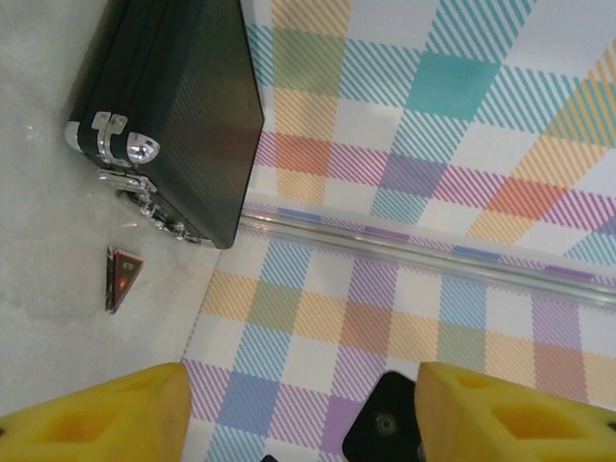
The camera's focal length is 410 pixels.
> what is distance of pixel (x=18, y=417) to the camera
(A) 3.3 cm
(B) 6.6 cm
B
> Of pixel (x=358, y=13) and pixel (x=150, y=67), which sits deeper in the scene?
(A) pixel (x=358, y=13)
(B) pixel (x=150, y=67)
A
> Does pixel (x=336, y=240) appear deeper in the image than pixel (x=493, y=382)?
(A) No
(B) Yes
B
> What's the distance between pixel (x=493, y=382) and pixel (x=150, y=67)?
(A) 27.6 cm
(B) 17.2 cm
A
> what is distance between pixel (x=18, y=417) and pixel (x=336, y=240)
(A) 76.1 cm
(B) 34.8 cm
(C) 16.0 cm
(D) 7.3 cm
A
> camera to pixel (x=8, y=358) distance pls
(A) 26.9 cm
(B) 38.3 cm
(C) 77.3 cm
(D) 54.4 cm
A
